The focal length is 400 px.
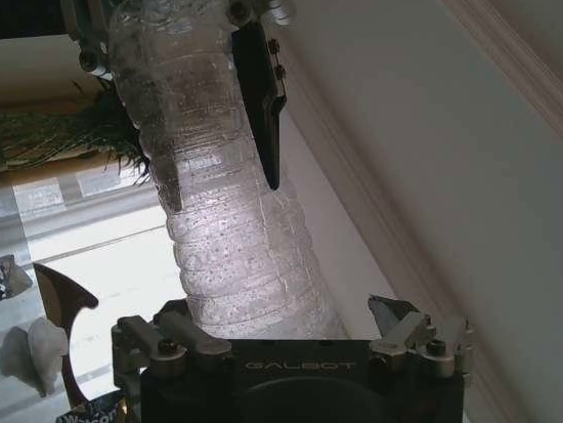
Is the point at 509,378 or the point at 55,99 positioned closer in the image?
the point at 509,378

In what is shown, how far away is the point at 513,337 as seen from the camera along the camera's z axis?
185.6 centimetres

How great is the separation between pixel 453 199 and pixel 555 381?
0.882 metres

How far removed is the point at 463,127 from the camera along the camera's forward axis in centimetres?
179.7

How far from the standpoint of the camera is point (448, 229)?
2011mm

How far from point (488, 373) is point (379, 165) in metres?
1.193

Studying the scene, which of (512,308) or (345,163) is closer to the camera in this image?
(512,308)

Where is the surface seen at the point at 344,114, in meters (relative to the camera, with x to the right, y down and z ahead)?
(0.384, -0.595, 2.465)

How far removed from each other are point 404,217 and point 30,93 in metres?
2.650

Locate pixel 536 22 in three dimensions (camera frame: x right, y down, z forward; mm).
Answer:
(950, -706, 1511)

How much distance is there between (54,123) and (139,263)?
3.331ft

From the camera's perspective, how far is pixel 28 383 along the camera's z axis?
42.5cm

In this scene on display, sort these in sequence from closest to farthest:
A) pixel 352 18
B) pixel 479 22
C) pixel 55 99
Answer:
pixel 479 22
pixel 352 18
pixel 55 99

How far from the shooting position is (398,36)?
77.10 inches

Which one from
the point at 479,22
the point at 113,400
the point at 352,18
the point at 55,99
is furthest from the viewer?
the point at 55,99

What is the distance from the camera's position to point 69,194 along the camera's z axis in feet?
8.998

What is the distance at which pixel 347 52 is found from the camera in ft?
7.531

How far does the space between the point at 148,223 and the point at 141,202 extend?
0.187 metres

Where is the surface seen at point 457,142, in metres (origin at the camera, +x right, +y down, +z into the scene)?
(0.798, -0.312, 1.843)

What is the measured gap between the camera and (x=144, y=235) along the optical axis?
8.982 feet

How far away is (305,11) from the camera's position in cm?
251.2

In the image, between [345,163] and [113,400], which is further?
[345,163]

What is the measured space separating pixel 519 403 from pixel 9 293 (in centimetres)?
219.2
